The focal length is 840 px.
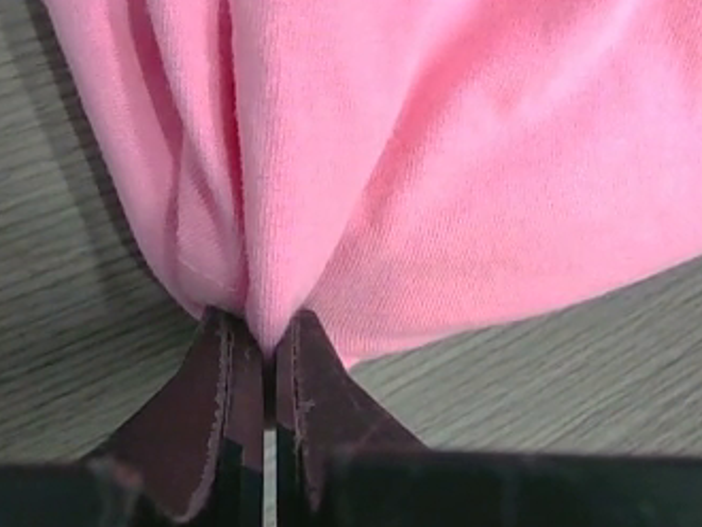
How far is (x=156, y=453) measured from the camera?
8.2 cm

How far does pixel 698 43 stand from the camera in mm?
167

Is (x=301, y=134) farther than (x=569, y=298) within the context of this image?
No

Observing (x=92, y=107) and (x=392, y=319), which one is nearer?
(x=92, y=107)

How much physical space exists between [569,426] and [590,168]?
68mm

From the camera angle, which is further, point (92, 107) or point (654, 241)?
point (654, 241)

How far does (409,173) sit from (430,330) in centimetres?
3.3

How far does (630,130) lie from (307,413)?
99mm

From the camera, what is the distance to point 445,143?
14.5 centimetres

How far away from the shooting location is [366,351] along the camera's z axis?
159 millimetres

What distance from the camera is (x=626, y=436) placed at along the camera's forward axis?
0.209 m

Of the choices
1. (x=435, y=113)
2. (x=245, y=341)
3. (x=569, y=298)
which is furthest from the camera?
(x=569, y=298)

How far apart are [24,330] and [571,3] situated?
4.41 inches

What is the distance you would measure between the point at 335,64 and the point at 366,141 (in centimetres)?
1.4

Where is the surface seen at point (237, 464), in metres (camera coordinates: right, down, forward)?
(-0.011, 0.020, 0.083)

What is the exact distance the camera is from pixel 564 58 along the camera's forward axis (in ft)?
0.499

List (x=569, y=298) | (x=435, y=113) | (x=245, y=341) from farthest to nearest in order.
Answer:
1. (x=569, y=298)
2. (x=435, y=113)
3. (x=245, y=341)

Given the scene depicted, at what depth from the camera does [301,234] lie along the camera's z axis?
132 mm

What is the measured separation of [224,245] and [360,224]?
0.024m

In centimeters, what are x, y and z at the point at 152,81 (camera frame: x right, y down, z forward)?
(-3.2, -2.9, 13.1)

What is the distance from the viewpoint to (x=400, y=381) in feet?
0.574

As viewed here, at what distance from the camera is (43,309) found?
137 millimetres

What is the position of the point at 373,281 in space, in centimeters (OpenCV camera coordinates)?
(0.4, 0.3, 14.7)
